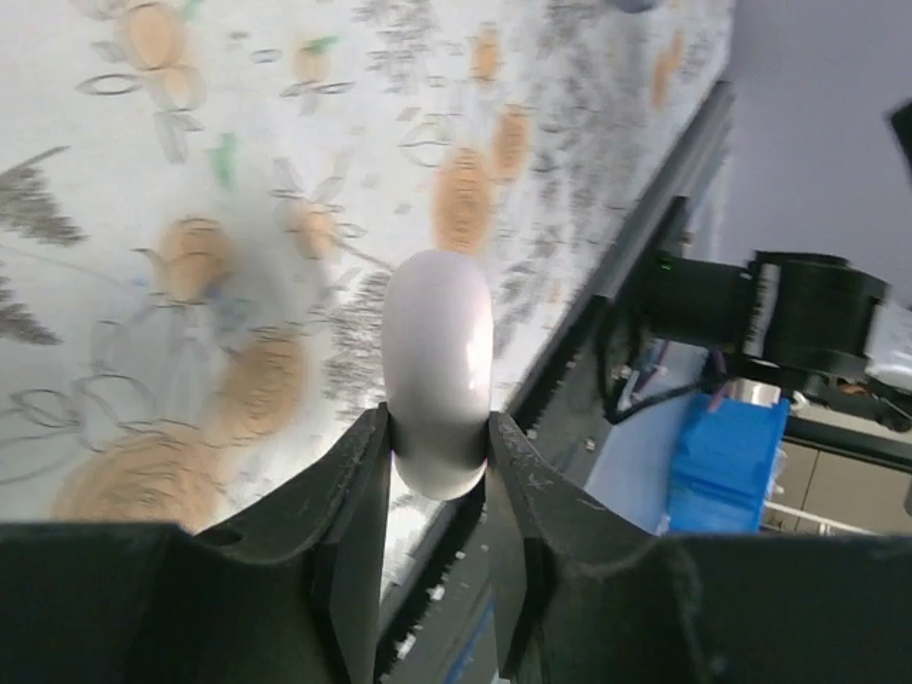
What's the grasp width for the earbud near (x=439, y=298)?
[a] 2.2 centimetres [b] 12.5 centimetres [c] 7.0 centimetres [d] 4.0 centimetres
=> [a] 2.2 centimetres
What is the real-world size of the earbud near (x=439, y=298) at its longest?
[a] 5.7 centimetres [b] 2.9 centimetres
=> [a] 5.7 centimetres
